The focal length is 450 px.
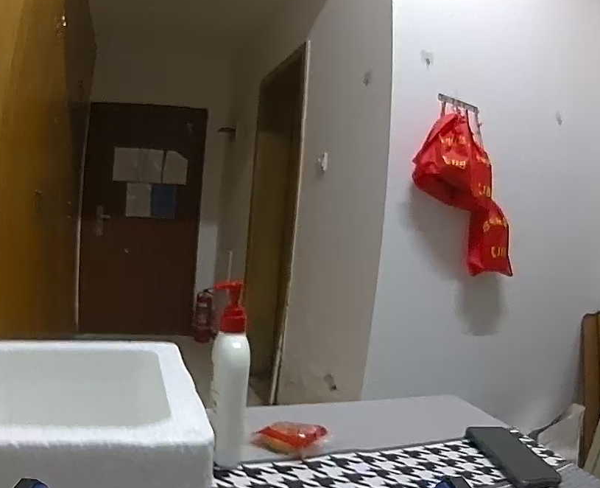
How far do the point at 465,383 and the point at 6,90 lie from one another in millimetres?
2020

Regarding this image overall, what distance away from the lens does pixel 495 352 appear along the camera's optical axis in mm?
1799

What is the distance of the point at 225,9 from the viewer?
2.991m

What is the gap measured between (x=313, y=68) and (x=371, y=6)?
601 millimetres

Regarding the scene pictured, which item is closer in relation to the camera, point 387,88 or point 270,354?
point 387,88

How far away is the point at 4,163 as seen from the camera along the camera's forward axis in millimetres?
1254

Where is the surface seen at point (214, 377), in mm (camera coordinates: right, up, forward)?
(-88, -137, 449)

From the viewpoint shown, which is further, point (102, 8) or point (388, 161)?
point (102, 8)

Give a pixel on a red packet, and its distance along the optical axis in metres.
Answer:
(291, 437), 0.497 metres

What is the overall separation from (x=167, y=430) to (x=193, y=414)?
23 mm

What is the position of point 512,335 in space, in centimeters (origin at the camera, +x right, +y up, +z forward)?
(95.4, -35.6, 183.4)

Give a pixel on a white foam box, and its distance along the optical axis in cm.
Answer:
(50,470), 15.6 cm

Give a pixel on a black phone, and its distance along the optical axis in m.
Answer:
(514,457), 0.502 m

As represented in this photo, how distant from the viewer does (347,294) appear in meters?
1.750

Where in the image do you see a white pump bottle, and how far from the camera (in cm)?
(230, 389), 43.9 cm

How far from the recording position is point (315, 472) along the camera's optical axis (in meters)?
0.453

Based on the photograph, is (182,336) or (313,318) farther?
(182,336)

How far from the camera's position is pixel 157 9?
293.1 cm

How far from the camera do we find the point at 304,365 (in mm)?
2051

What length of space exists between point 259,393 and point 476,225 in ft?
5.604

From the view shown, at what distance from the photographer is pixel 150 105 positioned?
3.752 meters
